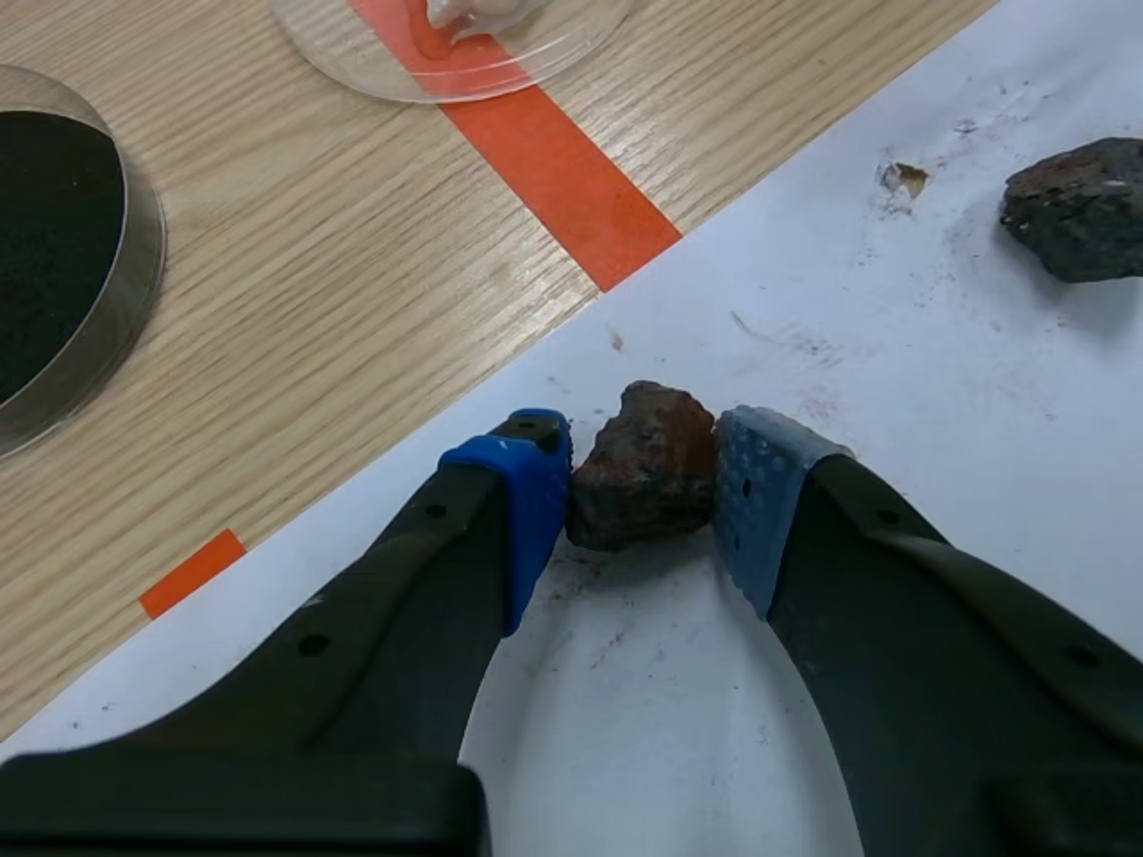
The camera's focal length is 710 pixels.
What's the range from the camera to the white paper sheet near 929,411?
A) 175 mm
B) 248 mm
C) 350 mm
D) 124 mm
D)
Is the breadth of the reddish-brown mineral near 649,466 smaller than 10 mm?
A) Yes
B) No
B)
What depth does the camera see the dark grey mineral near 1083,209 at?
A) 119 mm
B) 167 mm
A)
